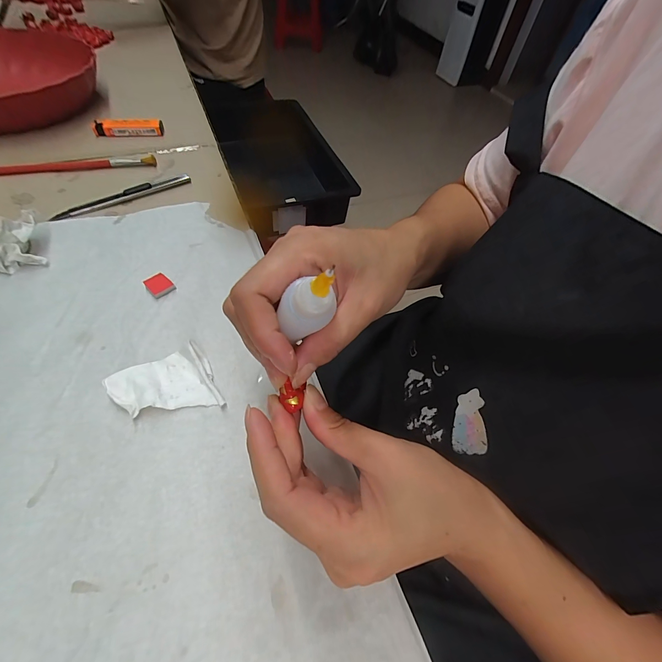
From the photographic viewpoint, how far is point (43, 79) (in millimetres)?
497

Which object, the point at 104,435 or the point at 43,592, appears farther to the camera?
the point at 104,435

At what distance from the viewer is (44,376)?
232 mm

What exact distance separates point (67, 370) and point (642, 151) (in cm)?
36.9

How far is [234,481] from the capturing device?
20.4cm

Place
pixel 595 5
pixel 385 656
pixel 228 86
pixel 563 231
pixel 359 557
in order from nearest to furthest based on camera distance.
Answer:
pixel 359 557, pixel 385 656, pixel 563 231, pixel 228 86, pixel 595 5

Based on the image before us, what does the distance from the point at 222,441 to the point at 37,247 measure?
263 mm

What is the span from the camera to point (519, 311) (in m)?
0.18

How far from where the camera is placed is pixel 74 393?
227mm

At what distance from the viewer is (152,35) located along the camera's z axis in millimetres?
624

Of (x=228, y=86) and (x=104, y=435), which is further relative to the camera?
(x=228, y=86)

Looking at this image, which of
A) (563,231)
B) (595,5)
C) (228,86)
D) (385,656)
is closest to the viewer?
(385,656)

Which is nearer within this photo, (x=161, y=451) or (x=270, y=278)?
(x=270, y=278)

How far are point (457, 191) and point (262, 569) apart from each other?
1.083ft

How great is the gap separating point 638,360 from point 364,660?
19.0 cm

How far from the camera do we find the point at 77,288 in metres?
0.28

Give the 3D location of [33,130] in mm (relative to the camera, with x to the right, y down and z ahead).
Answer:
(-387, -261, 423)

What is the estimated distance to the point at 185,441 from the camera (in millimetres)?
214

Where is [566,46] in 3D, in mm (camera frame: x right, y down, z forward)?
(1396, -1687, 1929)

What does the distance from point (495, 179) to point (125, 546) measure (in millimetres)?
364

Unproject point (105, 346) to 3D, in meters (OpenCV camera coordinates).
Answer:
(-0.172, 0.012, 0.249)

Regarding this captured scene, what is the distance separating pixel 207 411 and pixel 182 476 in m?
0.04

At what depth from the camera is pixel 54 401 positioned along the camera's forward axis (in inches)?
8.79
